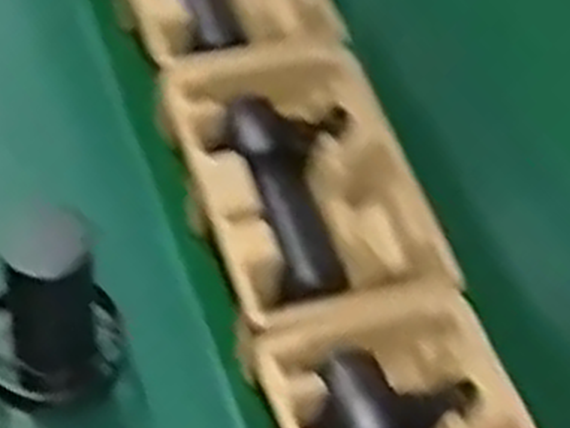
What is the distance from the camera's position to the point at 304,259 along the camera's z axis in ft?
2.468

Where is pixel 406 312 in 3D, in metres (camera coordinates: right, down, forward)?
(0.076, 0.063, 0.702)

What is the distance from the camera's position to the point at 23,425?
2.340 feet

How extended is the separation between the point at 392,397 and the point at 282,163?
19.3 centimetres

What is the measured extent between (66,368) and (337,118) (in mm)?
270

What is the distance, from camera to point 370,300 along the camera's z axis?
2.320 feet

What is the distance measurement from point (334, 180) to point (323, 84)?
0.070 meters

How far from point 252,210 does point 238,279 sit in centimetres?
5.6

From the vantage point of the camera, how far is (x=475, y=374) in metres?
0.688

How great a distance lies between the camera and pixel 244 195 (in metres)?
0.748

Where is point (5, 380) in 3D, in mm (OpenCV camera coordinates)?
(-181, 107, 683)

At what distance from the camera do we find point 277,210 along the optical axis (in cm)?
75.8

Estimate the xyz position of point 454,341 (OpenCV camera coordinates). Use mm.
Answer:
(106, 81, 698)

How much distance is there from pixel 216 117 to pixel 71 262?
0.212 metres

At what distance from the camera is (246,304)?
2.278ft

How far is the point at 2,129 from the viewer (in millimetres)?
932

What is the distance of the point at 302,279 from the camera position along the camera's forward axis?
2.442 feet
